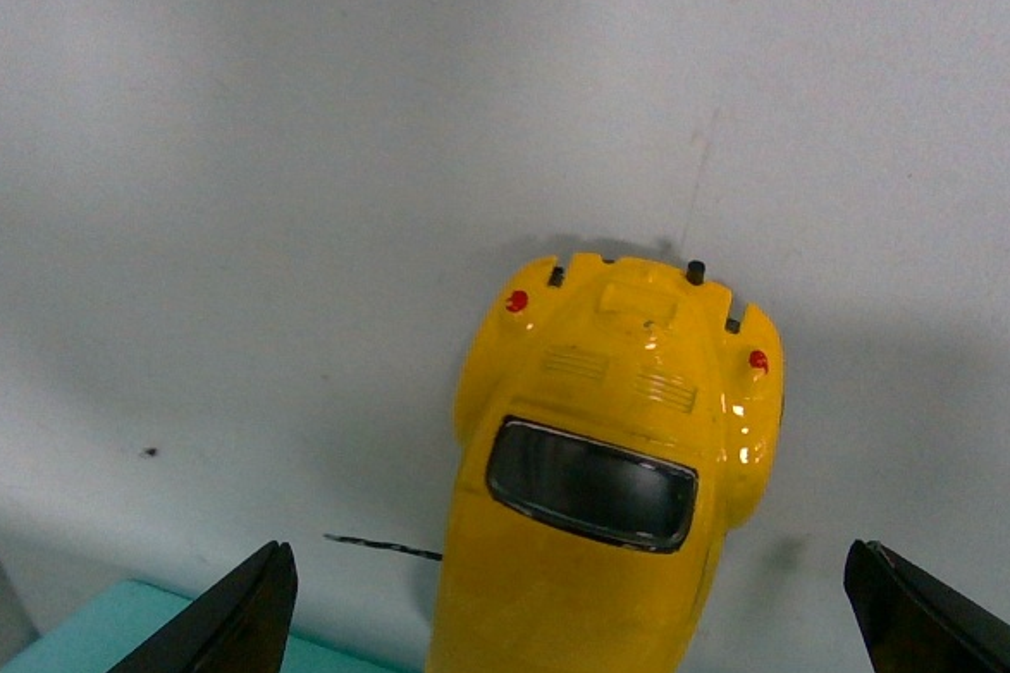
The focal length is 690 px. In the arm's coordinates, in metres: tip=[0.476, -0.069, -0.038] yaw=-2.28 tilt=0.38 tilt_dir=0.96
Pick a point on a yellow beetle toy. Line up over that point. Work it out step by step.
Yellow beetle toy: at (601, 549)
Going straight down, the gripper lands at: (558, 546)
Offset right in the picture ≈ 0.009 m
Offset up in the picture ≈ 0.010 m
Picture right, in the arm's axes = (cos(yaw), sin(yaw)) = (cos(-2.28), sin(-2.28)) = (-0.651, -0.759)
Picture up, in the arm's axes = (-sin(yaw), cos(yaw)) = (0.759, -0.651)
Move = offset right * picture right + offset up * picture up = 0.009 * (-0.651, -0.759) + 0.010 * (0.759, -0.651) = (0.002, -0.013) m
Goal = tip + move = (0.476, -0.069) + (0.002, -0.013) = (0.478, -0.082) m
Distance to move = sqrt(0.002^2 + (-0.013)^2) = 0.013 m
Lined up before the move (within 0.02 m)? 0.013 < 0.02, so yes
